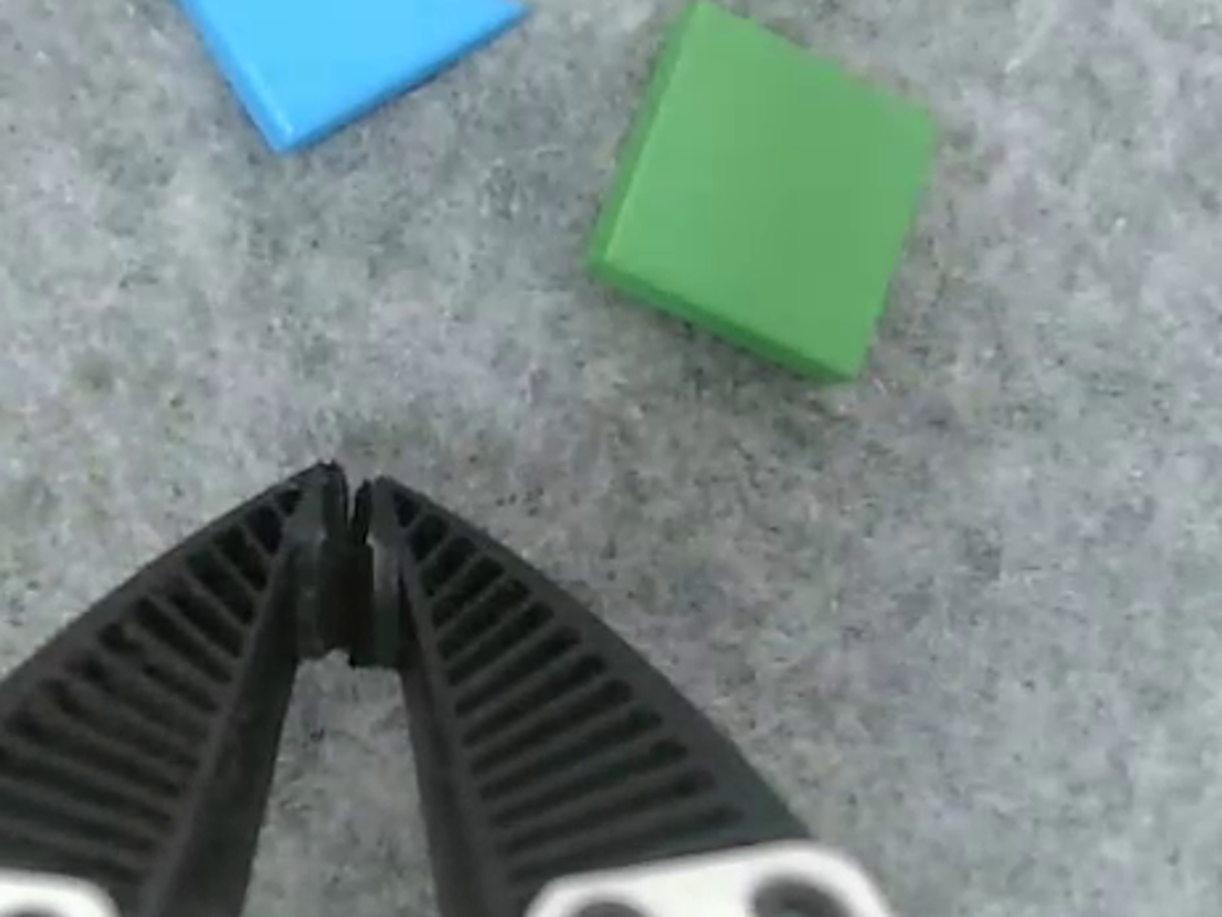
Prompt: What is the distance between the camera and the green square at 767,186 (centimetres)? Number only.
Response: 14.3

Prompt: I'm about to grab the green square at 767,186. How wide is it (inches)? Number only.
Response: 1.4

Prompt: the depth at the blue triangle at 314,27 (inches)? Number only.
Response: 5.3

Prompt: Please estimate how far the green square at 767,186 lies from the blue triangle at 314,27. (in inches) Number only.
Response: 2.2

